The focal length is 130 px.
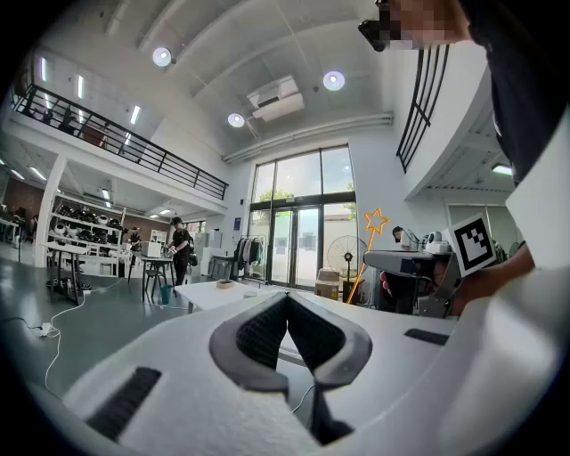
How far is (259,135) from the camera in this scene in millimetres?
4754

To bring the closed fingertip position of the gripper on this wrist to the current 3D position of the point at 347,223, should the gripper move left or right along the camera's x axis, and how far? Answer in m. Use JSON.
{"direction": "right", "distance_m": 1.741}

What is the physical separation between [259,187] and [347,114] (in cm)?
423.0

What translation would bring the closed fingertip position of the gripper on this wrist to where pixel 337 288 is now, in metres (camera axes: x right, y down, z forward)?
(1.082, 1.223, 2.441)

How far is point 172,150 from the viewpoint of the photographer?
332.1 cm

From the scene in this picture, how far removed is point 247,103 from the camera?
3.84 metres

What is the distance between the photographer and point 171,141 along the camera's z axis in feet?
10.61

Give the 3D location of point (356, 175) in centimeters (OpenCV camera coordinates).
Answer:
(200.9, -144.3, 340.9)

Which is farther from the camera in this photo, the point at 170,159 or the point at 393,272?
the point at 170,159

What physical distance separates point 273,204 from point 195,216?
4.77m

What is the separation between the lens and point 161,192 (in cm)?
304.0

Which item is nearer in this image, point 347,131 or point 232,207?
point 347,131

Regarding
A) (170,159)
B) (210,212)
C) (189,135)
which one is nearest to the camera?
(170,159)

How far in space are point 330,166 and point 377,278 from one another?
138.13 inches

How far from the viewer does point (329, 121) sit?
12.369 ft

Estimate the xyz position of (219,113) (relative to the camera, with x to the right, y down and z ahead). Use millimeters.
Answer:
(-2652, -4569, 4129)

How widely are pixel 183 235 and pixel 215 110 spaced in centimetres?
500.3

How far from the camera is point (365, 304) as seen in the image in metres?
2.49

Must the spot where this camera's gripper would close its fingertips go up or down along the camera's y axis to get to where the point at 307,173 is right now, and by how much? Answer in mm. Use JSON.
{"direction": "up", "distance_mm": 1902}

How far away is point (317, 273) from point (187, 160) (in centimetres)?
572.8

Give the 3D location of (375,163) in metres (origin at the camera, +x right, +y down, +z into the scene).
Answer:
(2.556, -1.810, 3.203)

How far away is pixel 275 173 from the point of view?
5.00 metres

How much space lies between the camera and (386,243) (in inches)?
110.33

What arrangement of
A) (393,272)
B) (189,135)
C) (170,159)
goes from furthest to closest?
(189,135)
(170,159)
(393,272)

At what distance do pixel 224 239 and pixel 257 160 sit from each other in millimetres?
3483

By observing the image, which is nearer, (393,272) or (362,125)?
(393,272)

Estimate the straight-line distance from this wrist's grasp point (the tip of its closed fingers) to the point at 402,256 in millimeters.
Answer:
181
